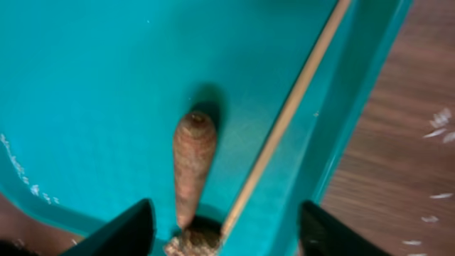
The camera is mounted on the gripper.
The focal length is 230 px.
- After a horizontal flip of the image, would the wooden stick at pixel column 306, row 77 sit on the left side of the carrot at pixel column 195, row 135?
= yes
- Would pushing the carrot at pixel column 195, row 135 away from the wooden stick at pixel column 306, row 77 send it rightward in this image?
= no
